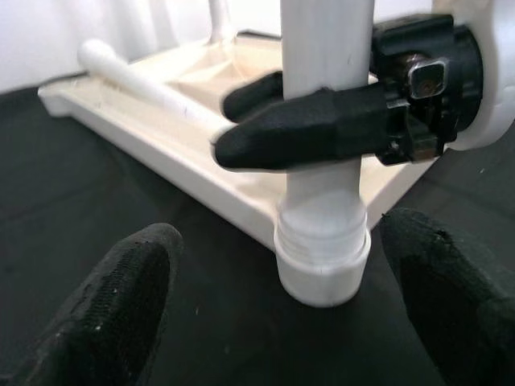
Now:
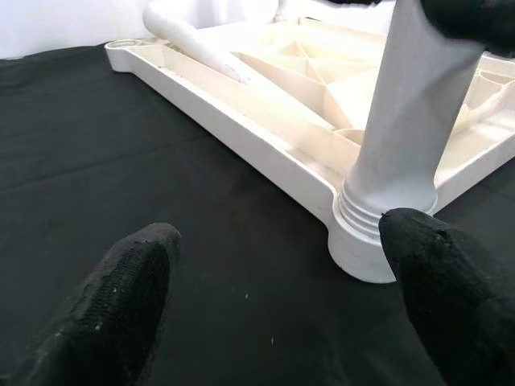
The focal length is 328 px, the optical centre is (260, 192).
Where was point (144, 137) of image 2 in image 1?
[86, 183]
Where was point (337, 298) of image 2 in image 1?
[290, 326]
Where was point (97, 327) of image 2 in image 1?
on the gripper
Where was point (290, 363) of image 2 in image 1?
out of view
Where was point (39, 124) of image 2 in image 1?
out of view
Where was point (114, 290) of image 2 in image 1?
on the gripper
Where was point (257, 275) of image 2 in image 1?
[209, 315]
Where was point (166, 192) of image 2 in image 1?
[112, 240]
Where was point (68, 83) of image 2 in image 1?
[2, 134]
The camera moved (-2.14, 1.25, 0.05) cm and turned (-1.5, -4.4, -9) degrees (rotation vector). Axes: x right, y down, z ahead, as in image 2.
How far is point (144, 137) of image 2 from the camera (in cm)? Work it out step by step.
Match in image 1: (86, 183)
Lens distortion: small
With the camera's turn undone = (86, 183) rotated by (1.5, 4.4, 9) degrees = (121, 151)
Parallax in x = 121 - 144 = -23 px
Pixels from centre = 121 - 260 = -139 px
Depth = (focal length × move right - pixels from centre × move ahead) / parallax = (328 × (-2.14) - (-139) × 0.05) / (-23) = (-701.92 - (-6.95)) / (-23) = -694.97 / (-23) = 30.2 cm
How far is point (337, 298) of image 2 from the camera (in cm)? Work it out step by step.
Match in image 1: (290, 326)
Lens distortion: small
With the camera's turn undone = (290, 326) rotated by (1.5, 4.4, 9) degrees = (294, 322)
Parallax in x = 294 - 337 = -43 px
Pixels from centre = 294 - 260 = 34 px
Depth = (focal length × move right - pixels from centre × move ahead) / parallax = (328 × (-2.14) - 34 × 0.05) / (-43) = (-701.92 - 1.7) / (-43) = -703.62 / (-43) = 16.4 cm
